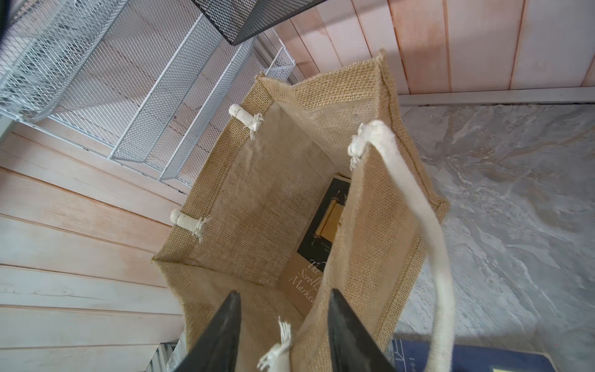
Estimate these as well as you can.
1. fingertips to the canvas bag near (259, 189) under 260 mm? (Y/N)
Y
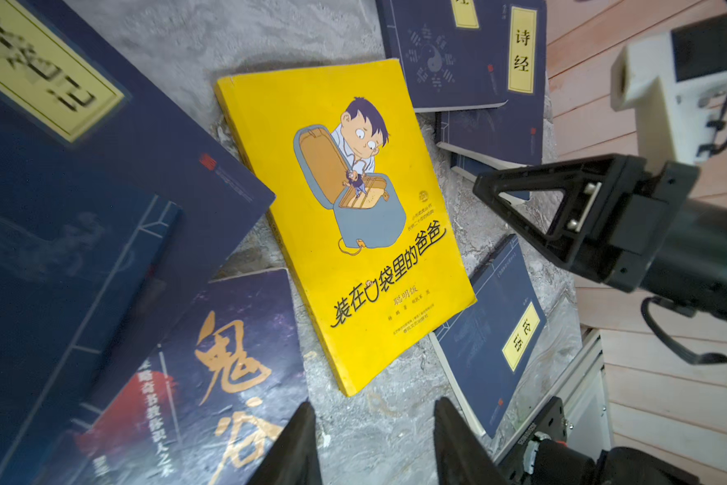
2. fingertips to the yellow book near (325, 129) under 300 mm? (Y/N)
Y
